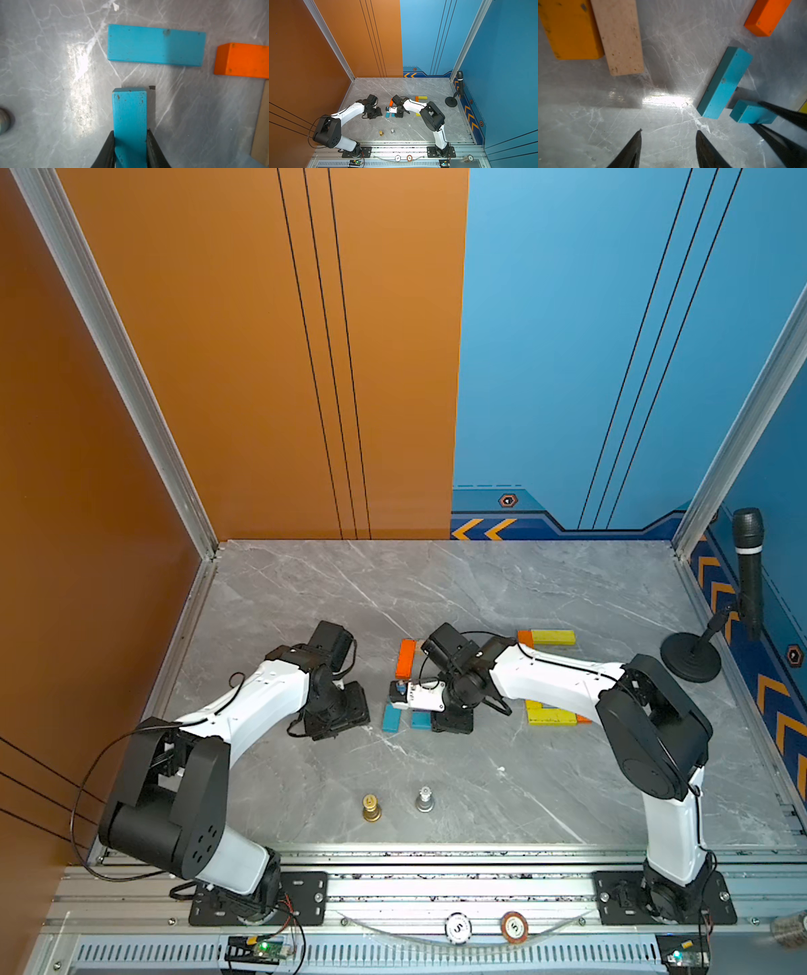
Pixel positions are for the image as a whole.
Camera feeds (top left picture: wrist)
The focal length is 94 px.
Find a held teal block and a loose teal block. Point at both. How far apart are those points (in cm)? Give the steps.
Held teal block: pixel (130, 110), depth ≈ 8.0 cm
Loose teal block: pixel (156, 45), depth ≈ 8.5 cm
Difference in the image plane ≈ 5.9 cm
Depth difference = 8.5 - 8.0 = 0.5 cm
Total distance = √(difference in the image plane² + depth difference²) = √(5.9² + 0.5²) = 5.9 cm
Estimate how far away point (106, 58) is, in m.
0.10
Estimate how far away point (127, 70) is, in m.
0.10
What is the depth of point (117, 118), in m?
0.08
